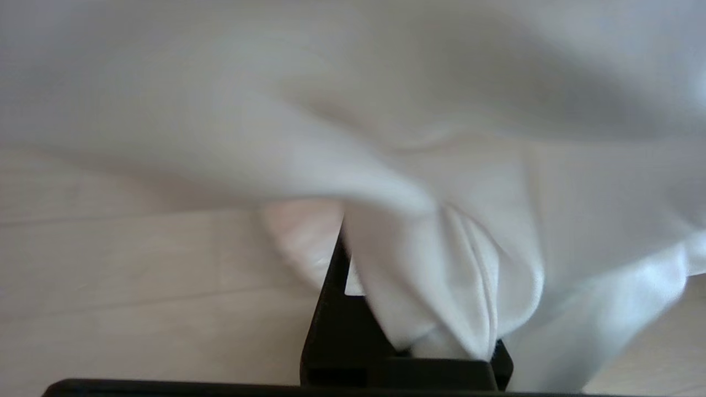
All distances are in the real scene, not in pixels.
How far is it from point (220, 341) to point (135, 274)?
22.7 cm

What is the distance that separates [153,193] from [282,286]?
368mm

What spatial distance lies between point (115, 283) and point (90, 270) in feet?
0.189

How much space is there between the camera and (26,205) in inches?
29.09

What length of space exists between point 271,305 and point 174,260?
0.231 meters

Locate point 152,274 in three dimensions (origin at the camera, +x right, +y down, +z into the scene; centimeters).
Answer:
(-42.9, 15.1, 74.3)

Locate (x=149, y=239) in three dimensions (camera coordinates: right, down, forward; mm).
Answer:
(-452, 79, 773)

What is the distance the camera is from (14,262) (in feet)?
2.264

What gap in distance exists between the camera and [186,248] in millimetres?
784

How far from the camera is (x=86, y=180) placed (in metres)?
0.792

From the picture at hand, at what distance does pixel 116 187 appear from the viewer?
80.3 centimetres

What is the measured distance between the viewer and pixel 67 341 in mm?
657

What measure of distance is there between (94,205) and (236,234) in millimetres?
311

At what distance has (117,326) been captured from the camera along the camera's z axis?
0.687 metres

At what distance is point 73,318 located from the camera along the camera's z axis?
2.210 feet

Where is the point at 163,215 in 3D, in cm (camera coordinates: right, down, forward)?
(-43.5, 2.9, 80.0)

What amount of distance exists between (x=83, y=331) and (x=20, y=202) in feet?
1.034

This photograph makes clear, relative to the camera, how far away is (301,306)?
0.781 m
